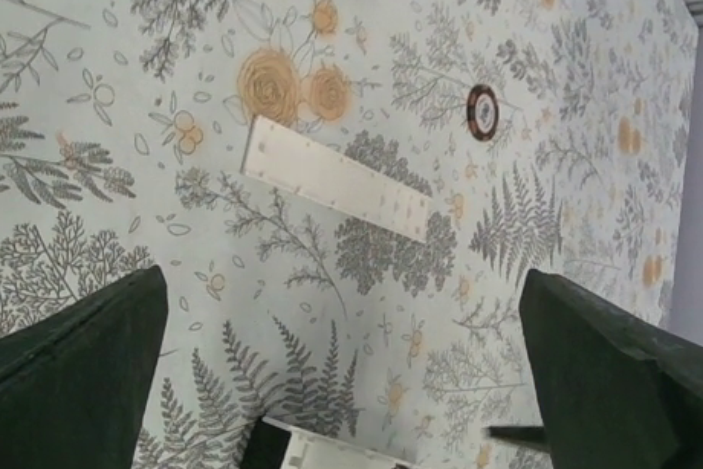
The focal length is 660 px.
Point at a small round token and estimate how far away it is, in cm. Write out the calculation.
Pixel: (483, 107)
Edges: (482, 84), (482, 141)
Size in pixels = 141 - 84 = 57 px
True size ≈ 3.9 cm
Depth = focal length · true size / size in pixels = 660 · 3.9 / 57 = 45.2 cm
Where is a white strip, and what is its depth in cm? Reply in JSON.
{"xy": [291, 161], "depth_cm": 32.2}
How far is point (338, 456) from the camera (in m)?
0.323
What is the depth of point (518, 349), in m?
0.519
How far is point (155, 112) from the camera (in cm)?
26.5
